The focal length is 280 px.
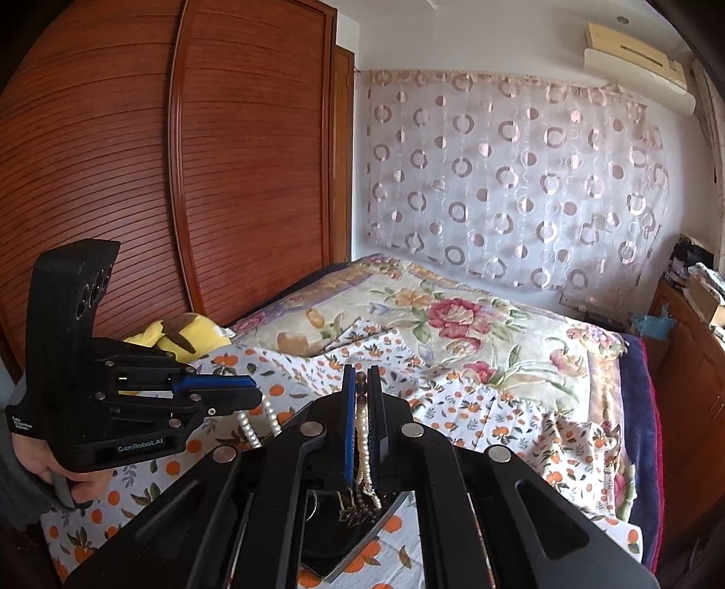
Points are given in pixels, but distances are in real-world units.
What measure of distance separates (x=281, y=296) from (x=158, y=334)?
2.031 ft

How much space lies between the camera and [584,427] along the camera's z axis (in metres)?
0.47

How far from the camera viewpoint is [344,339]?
2.916 ft

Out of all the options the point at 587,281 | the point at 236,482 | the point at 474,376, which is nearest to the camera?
the point at 236,482

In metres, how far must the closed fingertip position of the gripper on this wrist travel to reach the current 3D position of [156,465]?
0.30

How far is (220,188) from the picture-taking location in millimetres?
786

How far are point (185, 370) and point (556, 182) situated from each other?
1969 millimetres

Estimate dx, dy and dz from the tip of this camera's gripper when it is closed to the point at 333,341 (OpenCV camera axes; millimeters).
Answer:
(-87, 77, 747)

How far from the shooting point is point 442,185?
1783 mm

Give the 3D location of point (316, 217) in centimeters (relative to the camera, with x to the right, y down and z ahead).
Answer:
(-20.2, -40.8, 123.2)

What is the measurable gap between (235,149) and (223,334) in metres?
0.63

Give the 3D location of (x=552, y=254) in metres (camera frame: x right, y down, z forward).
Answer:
(1.278, -0.341, 1.523)

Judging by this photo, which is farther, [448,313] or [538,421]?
[448,313]

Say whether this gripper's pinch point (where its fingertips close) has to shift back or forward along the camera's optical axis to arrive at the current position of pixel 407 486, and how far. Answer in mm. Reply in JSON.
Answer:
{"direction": "back", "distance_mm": 62}

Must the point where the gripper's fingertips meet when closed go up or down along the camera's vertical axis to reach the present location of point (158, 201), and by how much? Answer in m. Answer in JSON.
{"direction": "up", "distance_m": 0.355}

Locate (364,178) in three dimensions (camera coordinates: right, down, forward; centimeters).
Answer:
(3.4, -102.5, 209.1)

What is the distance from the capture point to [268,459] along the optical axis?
0.06 metres

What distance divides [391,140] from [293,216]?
1239 millimetres

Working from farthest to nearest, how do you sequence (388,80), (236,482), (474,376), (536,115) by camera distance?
1. (388,80)
2. (536,115)
3. (474,376)
4. (236,482)

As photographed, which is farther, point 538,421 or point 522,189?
point 522,189

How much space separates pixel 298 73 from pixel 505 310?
131.4 centimetres

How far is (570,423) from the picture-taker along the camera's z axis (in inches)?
20.32

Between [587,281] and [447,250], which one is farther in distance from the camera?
[447,250]

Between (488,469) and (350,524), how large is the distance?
185mm

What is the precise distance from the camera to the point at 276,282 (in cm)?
113.6

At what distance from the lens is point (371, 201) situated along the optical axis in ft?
7.05

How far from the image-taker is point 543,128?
1.21 metres
